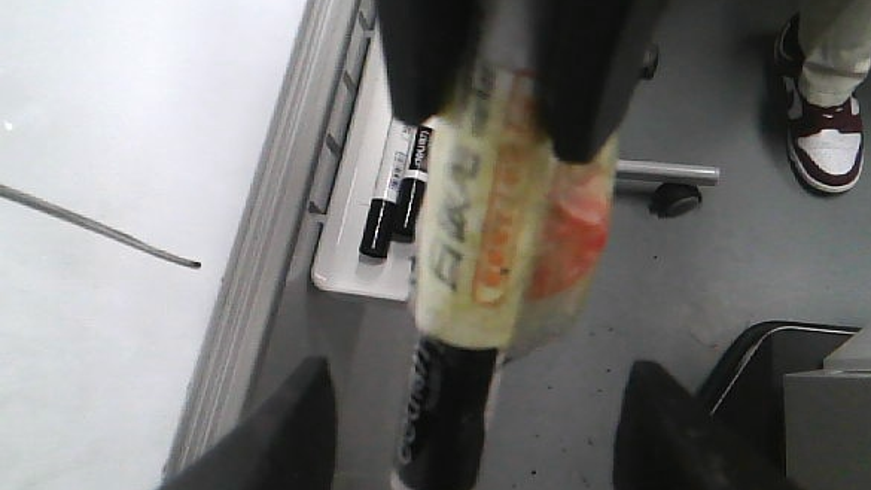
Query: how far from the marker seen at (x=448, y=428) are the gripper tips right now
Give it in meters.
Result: 0.007 m in a straight line.
